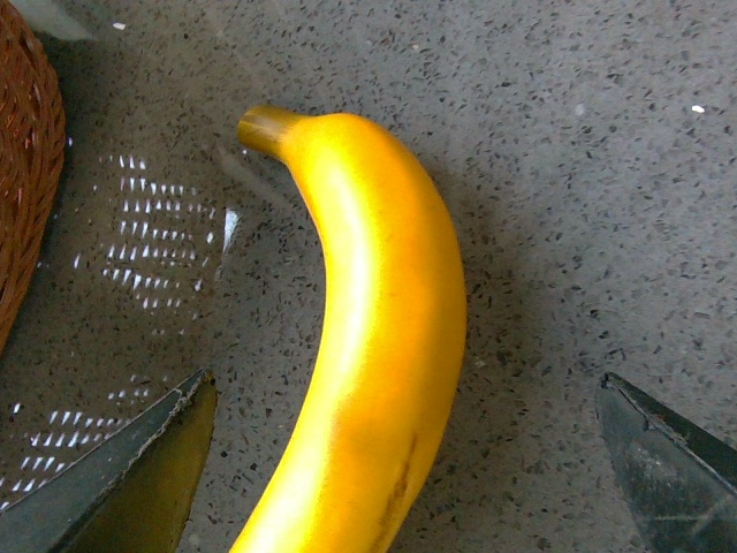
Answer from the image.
Operator: In tool terms, how much left/right and up/down until the tool tip points at the wicker basket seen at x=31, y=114 (centimeters)? Leave out the unit. Use signs: + is right and down.
Robot: -13.1, -4.0
Operator: If I'm looking through this camera, how far away is the wicker basket (centimeters)? Leave out the unit.
Robot: 16.5
